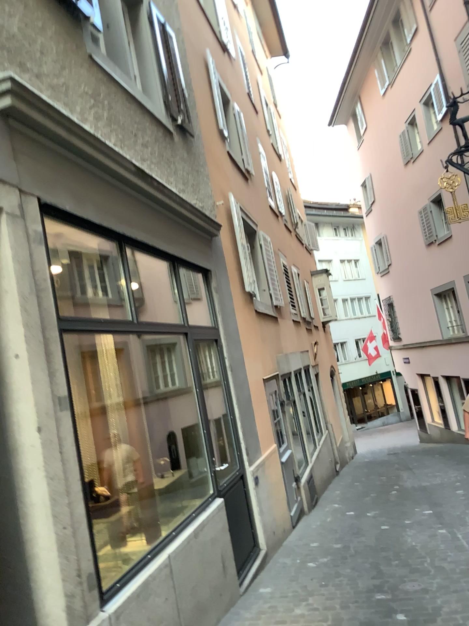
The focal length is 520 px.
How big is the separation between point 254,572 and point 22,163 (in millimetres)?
4090

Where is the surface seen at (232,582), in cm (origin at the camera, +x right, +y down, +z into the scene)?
(-3, 229, 441)

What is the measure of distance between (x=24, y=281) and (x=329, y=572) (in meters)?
3.69

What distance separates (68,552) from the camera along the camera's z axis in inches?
98.7

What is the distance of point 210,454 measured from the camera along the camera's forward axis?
4711 mm

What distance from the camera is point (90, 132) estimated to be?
3.50 metres

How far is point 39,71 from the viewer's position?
3.15 metres

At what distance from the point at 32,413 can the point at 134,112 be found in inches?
115

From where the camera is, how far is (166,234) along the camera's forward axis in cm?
466

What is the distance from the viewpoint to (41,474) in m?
2.48

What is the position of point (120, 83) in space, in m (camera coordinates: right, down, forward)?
(-0.95, -1.87, 4.27)

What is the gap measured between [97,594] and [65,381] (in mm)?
1102

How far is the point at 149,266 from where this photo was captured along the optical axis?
4.58 metres

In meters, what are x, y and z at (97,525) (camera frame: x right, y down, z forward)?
(-0.76, 1.18, 2.86)

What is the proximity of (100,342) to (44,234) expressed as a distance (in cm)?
158

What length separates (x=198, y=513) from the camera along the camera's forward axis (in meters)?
4.07

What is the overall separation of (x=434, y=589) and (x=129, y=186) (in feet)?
12.8

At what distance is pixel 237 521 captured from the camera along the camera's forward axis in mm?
4762
